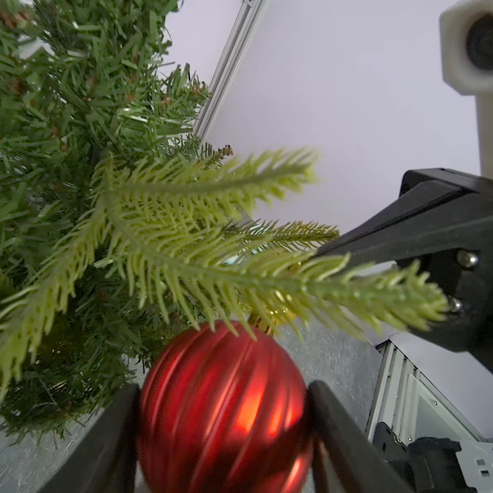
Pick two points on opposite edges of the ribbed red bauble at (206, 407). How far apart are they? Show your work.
Actual span ≈ 4.5 cm
Endpoints: (140, 407), (304, 407)
Span in pixels = 304 − 140 = 164 px
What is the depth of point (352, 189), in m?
0.611
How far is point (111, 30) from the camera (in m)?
0.112
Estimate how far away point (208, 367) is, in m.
0.075
